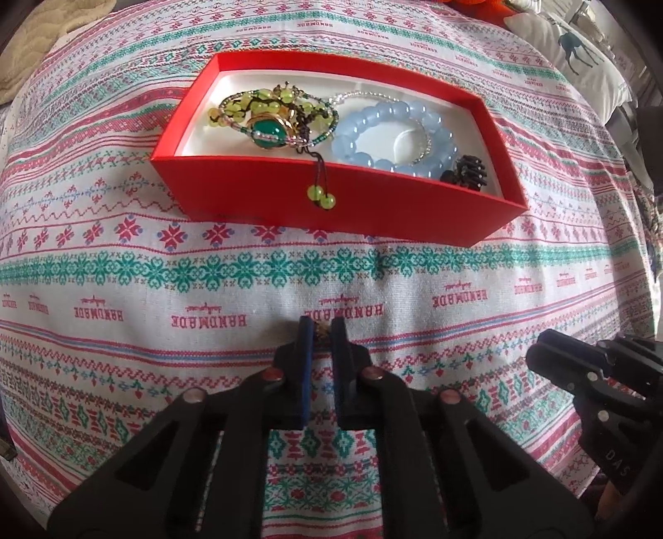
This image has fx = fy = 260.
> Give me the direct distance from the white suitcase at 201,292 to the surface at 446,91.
White suitcase not visible.
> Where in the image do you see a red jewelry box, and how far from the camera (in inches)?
373,216, 4.7in
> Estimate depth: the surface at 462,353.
4.9in.
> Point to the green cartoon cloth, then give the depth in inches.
Not visible.
